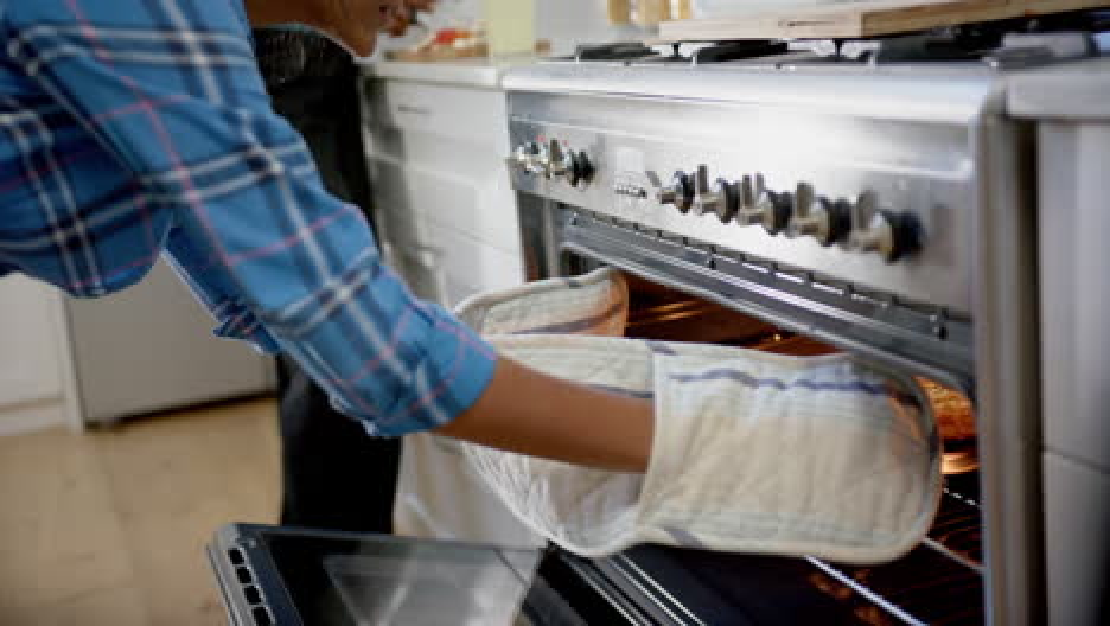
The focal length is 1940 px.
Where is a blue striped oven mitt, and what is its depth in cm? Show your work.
Location: (715, 439)
Edge pixels: (458, 311), (938, 496)
Size in pixels = √((938 - 458)² + (496 - 311)²) = 514 px
Actual size ≈ 43.2 cm
Depth = focal length × actual size / size in pixels = 1940 × 43.2 / 514 = 163.1 cm
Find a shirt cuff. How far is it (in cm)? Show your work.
Location: (439, 380)
Edge pixels: (390, 435), (480, 337)
Size in pixels = √((480 - 390)² + (435 - 337)²) = 133 px
Actual size ≈ 10.5 cm
Depth = focal length × actual size / size in pixels = 1940 × 10.5 / 133 = 153.2 cm
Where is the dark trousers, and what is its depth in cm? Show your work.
Location: (304, 411)
Edge pixels: (309, 36), (342, 529)
Size in pixels = √((342 - 309)² + (529 - 36)²) = 494 px
Actual size ≈ 76.0 cm
Depth = focal length × actual size / size in pixels = 1940 × 76.0 / 494 = 298.5 cm
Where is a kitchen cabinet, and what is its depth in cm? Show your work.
Location: (444, 254)
Edge pixels: (435, 65), (458, 539)
Size in pixels = √((458 - 435)² + (539 - 65)²) = 475 px
Actual size ≈ 66.6 cm
Depth = focal length × actual size / size in pixels = 1940 × 66.6 / 475 = 272.0 cm
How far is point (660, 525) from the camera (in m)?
1.638
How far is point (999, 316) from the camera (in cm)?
150.9
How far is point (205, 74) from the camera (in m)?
1.489
